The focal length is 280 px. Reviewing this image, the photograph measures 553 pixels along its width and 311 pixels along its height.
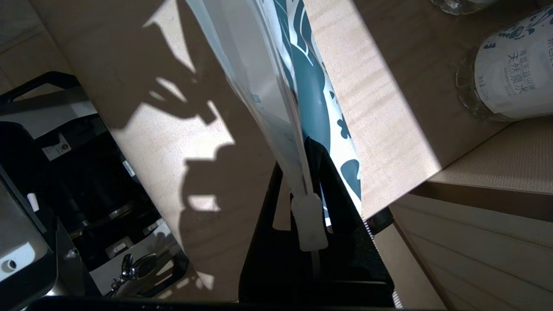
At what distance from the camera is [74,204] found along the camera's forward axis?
402mm

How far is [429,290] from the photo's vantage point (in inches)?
41.73

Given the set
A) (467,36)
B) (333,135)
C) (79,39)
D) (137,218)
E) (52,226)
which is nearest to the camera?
(333,135)

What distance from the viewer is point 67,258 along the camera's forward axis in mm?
297

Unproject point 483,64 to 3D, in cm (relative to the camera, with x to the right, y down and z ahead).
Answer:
(14.5, -6.3, 19.5)

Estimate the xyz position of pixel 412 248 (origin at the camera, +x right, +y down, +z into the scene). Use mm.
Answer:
(493, 347, 1015)

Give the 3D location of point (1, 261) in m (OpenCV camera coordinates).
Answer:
(-0.258, 0.101, 0.256)

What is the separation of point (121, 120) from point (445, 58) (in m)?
0.254

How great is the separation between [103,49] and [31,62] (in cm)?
100.2

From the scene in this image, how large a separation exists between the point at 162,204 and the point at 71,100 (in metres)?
0.631

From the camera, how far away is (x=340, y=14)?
0.213m

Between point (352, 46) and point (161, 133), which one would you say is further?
point (352, 46)

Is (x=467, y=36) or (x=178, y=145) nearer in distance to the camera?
(x=178, y=145)

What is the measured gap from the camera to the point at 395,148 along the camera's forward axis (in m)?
0.218

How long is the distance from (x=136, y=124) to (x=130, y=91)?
0.90 inches

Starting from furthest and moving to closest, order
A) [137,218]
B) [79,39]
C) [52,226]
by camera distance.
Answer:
1. [137,218]
2. [52,226]
3. [79,39]

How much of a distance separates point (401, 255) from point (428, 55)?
996 millimetres

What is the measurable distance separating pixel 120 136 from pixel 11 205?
0.179 meters

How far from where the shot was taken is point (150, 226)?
0.751 m

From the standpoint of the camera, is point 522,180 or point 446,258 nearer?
point 522,180

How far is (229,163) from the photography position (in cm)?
19.8

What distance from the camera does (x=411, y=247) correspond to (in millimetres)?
1021

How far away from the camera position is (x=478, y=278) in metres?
0.718
